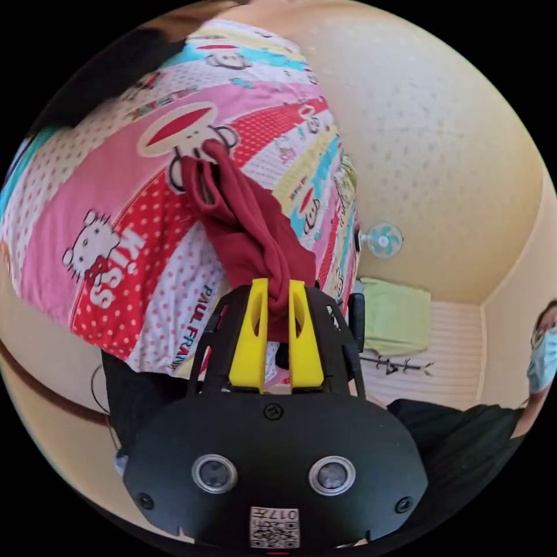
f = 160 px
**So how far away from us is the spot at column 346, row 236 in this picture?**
Its depth is about 120.1cm.

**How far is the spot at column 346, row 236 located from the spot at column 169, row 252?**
Around 125.1cm, point to point.

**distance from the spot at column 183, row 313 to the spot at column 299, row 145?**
Close to 67.1cm.

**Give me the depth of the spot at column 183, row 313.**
It's roughly 24.0cm from the lens.

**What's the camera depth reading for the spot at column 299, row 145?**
Roughly 49.4cm.

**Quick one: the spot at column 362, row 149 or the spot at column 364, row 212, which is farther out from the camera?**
the spot at column 364, row 212

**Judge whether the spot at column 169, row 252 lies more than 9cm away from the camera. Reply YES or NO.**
YES

